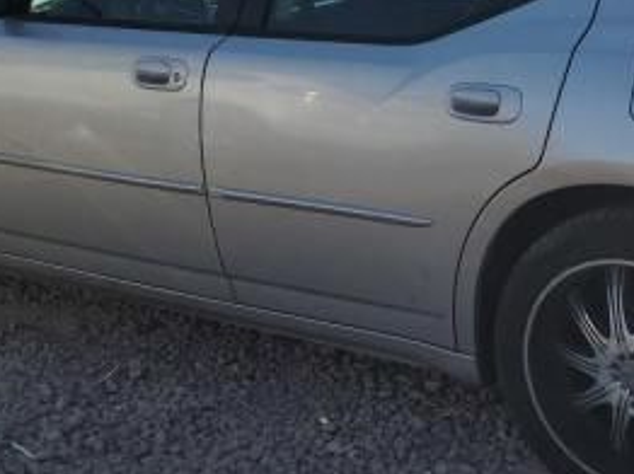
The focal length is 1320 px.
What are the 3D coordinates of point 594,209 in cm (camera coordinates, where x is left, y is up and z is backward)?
(-65, 6, -305)

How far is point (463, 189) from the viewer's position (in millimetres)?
3207

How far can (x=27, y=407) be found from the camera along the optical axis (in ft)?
13.6

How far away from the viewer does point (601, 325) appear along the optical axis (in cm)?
311

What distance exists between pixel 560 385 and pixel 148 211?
1402 millimetres

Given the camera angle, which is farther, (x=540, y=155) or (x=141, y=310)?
(x=141, y=310)

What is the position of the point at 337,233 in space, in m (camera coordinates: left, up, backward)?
(-0.06, 0.01, -3.53)

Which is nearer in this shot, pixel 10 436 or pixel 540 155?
pixel 540 155

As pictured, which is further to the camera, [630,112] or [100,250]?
[100,250]

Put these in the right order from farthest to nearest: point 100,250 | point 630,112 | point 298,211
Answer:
1. point 100,250
2. point 298,211
3. point 630,112

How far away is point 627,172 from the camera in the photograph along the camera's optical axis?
289 centimetres

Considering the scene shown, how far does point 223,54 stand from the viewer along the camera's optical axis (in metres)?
3.69

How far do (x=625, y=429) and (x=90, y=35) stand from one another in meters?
2.03

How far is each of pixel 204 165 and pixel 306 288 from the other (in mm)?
447

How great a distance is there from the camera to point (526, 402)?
326 centimetres

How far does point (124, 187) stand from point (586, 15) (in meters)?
1.58

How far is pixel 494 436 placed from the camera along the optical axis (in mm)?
3691

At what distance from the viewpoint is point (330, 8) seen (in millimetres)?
3585

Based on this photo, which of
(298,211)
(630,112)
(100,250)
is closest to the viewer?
(630,112)

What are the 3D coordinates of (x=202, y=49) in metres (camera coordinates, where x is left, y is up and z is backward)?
(0.32, 0.53, -3.76)

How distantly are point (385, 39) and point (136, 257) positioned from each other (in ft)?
3.78

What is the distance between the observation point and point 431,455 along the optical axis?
11.9 ft

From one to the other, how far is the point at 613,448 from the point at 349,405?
1.01 m
